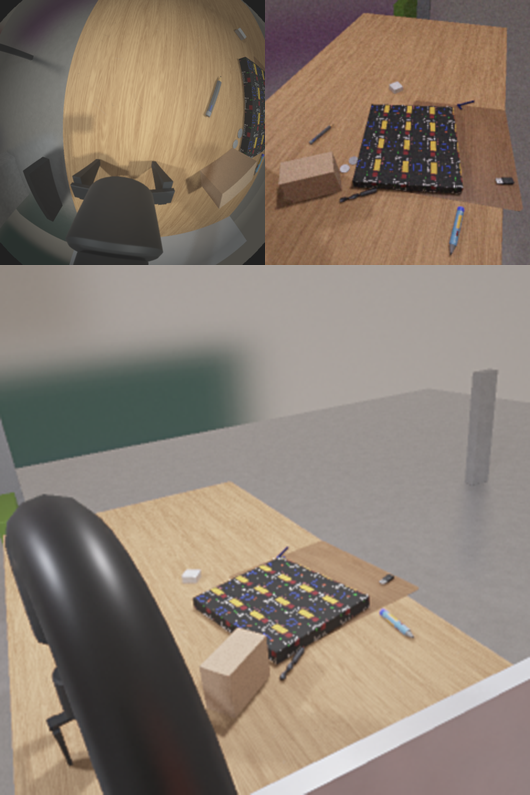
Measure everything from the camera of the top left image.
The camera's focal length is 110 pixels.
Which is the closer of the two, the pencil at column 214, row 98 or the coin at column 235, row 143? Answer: It's the pencil.
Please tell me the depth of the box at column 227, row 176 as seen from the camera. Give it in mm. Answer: Approximately 123 mm.
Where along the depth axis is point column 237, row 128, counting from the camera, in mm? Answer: 159 mm.
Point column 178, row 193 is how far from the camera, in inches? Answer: Depth: 7.5 in.
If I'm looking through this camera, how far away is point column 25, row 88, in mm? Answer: Around 721 mm.
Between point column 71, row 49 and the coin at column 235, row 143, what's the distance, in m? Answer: Around 1.240 m.
